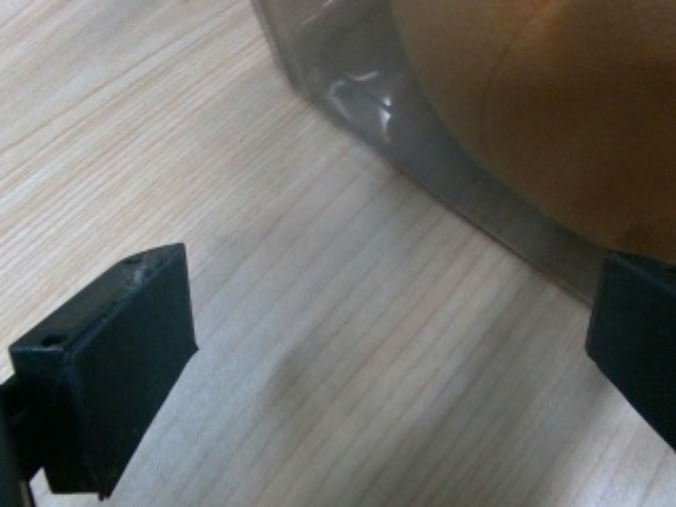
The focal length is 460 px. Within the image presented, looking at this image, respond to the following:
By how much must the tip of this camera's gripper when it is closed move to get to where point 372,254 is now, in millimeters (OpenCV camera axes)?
(-2, -6, 25)

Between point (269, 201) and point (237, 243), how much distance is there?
0.02 meters

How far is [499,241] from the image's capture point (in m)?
0.14

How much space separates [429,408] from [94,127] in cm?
14.6

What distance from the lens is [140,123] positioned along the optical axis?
0.531ft

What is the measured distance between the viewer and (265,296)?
0.442 ft

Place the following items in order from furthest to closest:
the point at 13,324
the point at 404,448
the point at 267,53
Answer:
the point at 267,53, the point at 13,324, the point at 404,448

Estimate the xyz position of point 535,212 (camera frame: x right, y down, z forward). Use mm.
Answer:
(61, -13, 139)

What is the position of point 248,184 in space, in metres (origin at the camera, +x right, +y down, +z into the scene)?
(-0.029, -0.022, 0.149)

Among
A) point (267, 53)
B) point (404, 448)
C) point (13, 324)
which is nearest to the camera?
point (404, 448)

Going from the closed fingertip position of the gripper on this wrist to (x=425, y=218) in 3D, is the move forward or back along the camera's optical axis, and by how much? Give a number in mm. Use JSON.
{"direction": "forward", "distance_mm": 28}

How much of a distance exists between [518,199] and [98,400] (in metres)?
0.12

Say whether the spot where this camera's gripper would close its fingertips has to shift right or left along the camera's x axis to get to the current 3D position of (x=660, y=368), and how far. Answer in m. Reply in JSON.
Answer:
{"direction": "right", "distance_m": 0.042}

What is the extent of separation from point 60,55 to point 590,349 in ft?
0.67

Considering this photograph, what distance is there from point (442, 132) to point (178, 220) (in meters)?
0.09

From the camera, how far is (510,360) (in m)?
0.12

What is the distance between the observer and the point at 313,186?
0.483ft

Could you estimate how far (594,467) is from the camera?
0.11 meters

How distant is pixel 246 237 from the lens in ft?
0.47

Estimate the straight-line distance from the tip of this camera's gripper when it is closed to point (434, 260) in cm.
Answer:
2.8

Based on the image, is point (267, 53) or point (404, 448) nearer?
point (404, 448)

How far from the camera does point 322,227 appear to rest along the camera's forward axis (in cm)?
14.2

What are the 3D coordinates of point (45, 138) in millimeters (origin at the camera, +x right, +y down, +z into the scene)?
(-103, -41, 162)

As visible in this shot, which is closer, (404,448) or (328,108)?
(404,448)

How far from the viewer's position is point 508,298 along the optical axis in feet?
0.42

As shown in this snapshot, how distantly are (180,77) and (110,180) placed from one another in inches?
1.84
